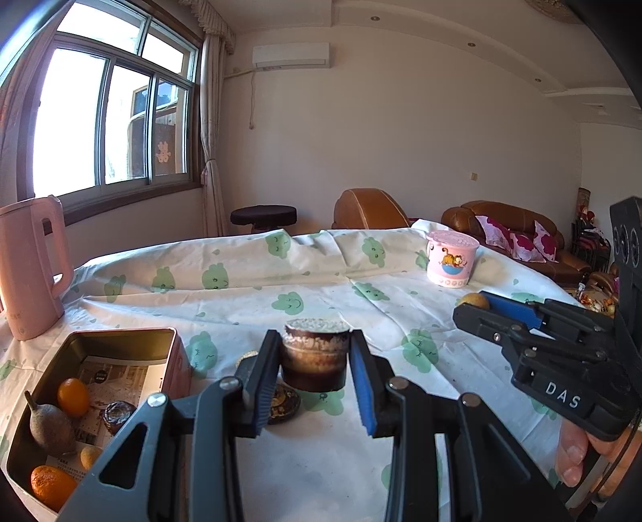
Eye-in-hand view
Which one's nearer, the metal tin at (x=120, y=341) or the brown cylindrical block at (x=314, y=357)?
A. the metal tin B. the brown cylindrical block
B
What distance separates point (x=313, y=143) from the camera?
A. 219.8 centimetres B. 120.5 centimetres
A
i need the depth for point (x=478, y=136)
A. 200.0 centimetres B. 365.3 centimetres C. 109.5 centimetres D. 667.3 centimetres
A
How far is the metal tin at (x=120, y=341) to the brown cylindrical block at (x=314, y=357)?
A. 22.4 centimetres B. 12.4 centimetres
A
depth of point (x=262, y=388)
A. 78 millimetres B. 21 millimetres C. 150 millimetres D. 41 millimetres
A
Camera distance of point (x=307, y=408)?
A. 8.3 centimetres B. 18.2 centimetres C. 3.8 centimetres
B
